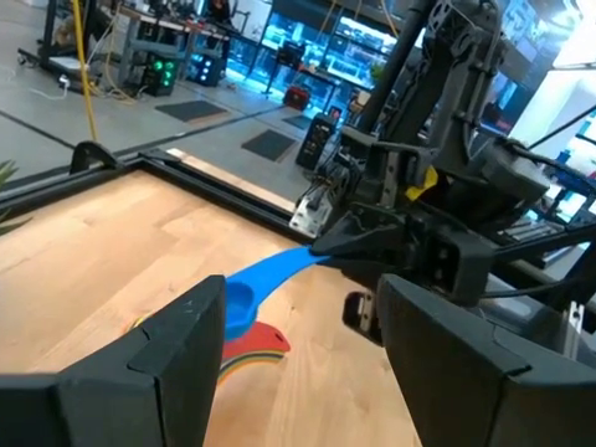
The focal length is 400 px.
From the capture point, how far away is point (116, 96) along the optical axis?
159.77 inches

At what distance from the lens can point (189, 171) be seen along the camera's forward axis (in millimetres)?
738

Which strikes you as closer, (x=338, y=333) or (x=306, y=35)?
(x=338, y=333)

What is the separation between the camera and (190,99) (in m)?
5.087

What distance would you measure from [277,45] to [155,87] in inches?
65.61

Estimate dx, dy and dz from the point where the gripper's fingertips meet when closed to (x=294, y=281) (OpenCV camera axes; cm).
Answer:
(-0.7, 6.2, 46.7)

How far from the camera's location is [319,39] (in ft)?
16.754

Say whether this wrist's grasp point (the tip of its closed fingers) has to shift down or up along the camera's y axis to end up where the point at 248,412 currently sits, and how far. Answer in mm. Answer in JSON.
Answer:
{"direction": "down", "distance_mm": 146}

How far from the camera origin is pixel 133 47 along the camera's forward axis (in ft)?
14.033

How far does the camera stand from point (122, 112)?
3.678m

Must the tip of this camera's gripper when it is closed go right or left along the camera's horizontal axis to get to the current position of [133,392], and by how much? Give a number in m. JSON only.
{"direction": "left", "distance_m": 0.021}

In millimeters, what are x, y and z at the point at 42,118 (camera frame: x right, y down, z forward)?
(-1909, -786, 2848)

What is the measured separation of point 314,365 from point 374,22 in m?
5.296

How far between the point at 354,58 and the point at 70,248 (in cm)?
519.6

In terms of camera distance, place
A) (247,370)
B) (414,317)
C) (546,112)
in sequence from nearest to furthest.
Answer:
(414,317), (247,370), (546,112)

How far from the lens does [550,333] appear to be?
647 mm

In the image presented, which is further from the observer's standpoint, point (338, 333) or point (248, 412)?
point (338, 333)

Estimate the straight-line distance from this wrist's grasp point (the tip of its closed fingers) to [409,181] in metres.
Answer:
0.263

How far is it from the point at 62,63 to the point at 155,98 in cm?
103.0

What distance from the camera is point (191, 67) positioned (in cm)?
536.6

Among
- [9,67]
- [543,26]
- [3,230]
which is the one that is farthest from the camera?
[9,67]

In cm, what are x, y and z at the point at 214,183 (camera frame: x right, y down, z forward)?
(-15.6, -7.5, 73.6)

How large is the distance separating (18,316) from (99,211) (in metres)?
0.222

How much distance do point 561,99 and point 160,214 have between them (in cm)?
536.6

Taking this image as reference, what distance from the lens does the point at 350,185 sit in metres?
0.631

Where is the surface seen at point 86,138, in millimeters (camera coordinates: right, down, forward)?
(-1570, -631, 2855)

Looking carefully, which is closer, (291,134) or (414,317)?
(414,317)
